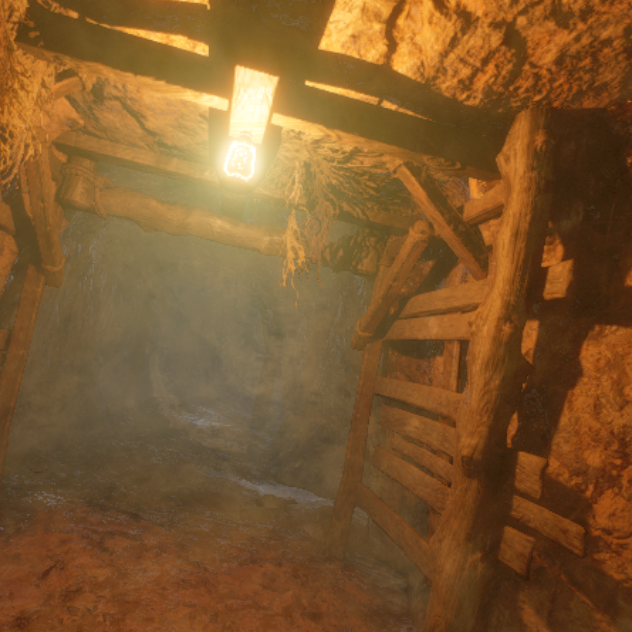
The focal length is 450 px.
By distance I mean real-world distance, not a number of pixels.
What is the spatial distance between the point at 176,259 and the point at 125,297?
6.03ft

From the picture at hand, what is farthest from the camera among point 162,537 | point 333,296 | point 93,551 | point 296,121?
point 333,296

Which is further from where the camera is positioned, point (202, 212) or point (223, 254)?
point (223, 254)

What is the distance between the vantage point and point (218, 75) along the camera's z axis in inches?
129

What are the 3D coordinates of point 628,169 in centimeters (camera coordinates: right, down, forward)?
(213, -100, 339)

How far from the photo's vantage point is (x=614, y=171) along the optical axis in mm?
3449

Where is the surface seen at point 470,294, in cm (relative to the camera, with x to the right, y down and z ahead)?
(134, -18, 416)

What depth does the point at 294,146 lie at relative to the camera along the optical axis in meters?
4.64

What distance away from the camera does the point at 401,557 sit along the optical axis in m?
5.92

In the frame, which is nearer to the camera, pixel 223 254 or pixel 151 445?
pixel 151 445

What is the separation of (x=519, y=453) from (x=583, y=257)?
1.53m

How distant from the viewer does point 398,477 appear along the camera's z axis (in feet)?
15.4

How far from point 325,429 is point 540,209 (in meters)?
6.27

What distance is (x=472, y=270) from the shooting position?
4.31 m

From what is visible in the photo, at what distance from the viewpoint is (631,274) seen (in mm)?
3244

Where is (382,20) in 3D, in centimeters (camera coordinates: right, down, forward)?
(39, -181, 291)

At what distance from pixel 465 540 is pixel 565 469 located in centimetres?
80

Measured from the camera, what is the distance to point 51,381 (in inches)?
299

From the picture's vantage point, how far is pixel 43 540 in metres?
4.22

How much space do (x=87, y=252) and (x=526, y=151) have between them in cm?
703

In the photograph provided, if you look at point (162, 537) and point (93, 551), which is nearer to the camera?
point (93, 551)

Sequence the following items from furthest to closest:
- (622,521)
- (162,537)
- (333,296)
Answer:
(333,296) → (162,537) → (622,521)

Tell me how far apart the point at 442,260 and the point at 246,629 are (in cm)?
425
